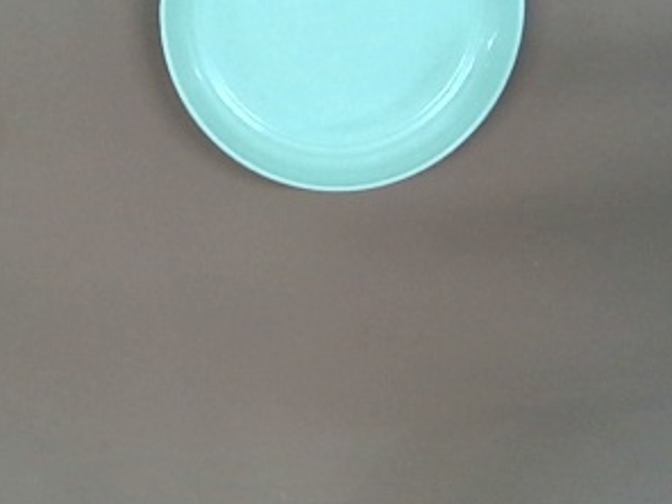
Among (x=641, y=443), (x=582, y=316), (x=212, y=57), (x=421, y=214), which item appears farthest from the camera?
(x=641, y=443)

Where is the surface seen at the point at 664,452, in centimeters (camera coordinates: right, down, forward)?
(22.4, 13.8, 63.2)

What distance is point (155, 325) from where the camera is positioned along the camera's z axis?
56.8 centimetres

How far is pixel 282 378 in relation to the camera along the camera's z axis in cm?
59.0

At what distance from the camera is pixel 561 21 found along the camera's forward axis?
0.509m

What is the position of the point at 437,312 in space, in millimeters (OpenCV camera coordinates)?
(64, 38, 577)

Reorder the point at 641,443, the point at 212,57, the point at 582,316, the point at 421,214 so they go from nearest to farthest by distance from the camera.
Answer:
the point at 212,57 → the point at 421,214 → the point at 582,316 → the point at 641,443

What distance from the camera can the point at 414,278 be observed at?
1.859 ft

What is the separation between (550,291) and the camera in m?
0.577

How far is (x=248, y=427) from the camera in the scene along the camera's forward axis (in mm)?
603

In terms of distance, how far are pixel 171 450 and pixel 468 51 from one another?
0.332 metres

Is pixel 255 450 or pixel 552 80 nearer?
pixel 552 80

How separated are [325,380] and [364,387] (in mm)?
26

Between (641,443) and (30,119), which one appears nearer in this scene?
(30,119)

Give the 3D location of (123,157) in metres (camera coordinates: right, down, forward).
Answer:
(-0.129, -0.057, 0.523)

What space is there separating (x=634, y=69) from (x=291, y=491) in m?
0.358

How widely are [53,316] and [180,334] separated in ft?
0.274

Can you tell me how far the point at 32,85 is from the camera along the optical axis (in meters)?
0.501

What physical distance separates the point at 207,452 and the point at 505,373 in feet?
0.686

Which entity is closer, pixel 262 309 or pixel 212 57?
pixel 212 57

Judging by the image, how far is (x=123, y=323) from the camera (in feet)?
1.856

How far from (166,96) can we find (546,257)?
0.256 meters

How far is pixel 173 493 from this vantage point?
0.621m
